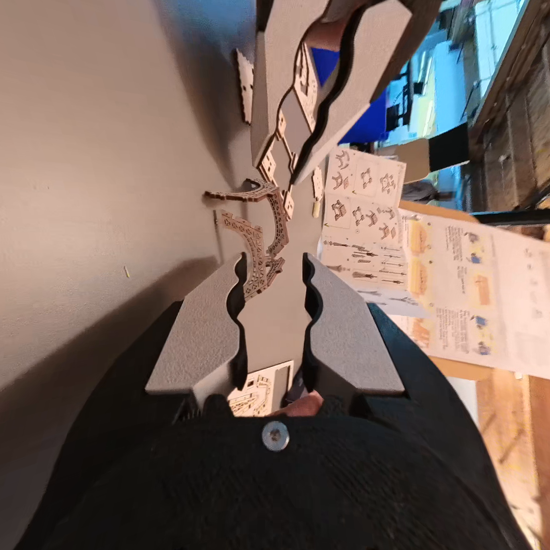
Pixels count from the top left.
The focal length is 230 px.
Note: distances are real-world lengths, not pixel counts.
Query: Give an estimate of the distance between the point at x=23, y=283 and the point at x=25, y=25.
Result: 8.1 cm
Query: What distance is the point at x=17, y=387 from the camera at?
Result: 7.1 cm
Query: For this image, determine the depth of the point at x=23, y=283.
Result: 7.2 cm
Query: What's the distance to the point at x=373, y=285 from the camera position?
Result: 41.0 cm
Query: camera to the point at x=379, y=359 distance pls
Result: 7.0 cm
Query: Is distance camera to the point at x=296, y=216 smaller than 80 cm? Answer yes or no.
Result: yes
